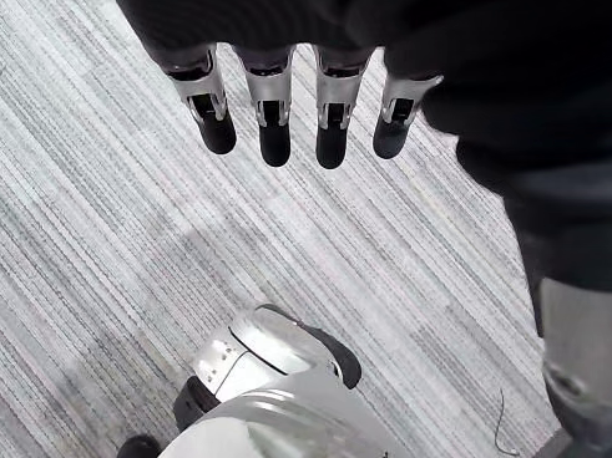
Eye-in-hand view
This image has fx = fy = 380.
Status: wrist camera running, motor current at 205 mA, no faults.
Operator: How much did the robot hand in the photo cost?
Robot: Can't tell from the photo.
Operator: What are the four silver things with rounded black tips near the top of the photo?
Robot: They are the fingers of a robotic hand.
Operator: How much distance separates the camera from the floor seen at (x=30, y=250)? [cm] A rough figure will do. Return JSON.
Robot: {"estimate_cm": 58}
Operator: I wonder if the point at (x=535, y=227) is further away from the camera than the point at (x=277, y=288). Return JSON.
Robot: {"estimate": false}
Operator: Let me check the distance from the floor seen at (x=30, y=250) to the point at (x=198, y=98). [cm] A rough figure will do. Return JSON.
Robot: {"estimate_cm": 58}
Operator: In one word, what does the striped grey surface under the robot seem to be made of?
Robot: Carpet
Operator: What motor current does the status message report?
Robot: The motor current is reported as 205 mA.
